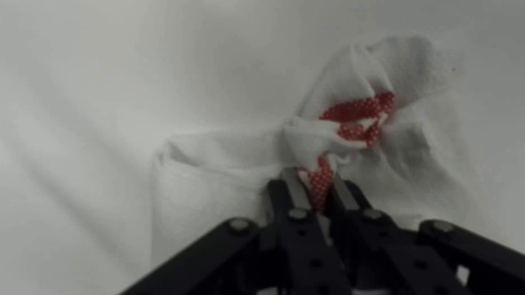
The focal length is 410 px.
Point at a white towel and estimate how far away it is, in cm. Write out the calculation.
Position in the image: (373, 132)
Opposite edges: (155, 166), (459, 125)
Span in pixels = √((459 − 155)² + (166 − 125)²) = 307 px
Actual span ≈ 13.2 cm
Distance from the camera = focal length × actual span ÷ span in pixels = 410 × 13.2 ÷ 307 = 17.6 cm
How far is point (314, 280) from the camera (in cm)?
9.2
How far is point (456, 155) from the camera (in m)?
0.175
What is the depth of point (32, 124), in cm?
19.2
